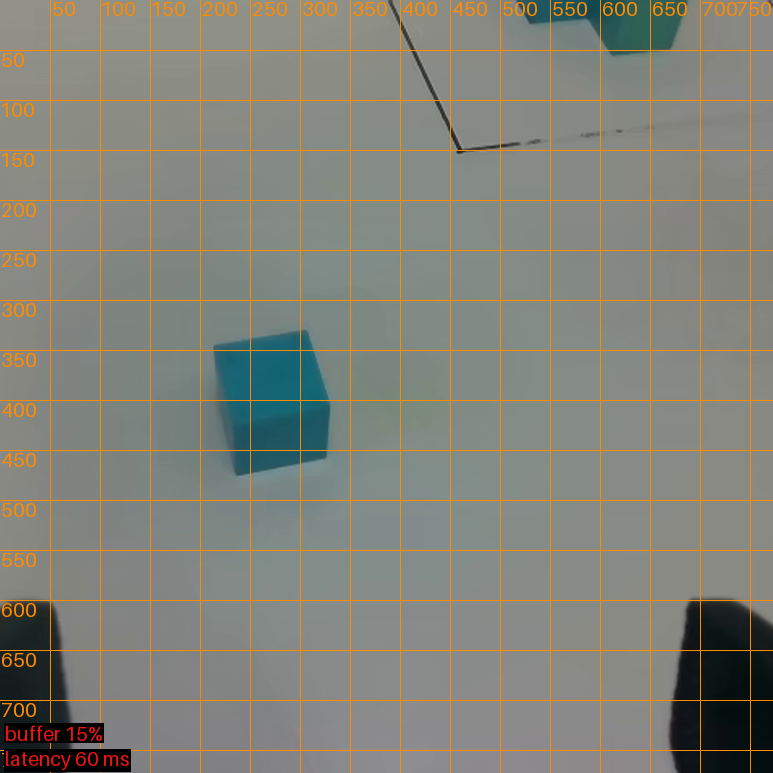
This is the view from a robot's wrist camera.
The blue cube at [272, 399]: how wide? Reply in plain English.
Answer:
It's about 4.1 cm across.
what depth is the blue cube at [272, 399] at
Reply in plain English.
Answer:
Roughly 37.3 cm from the viewpoint.
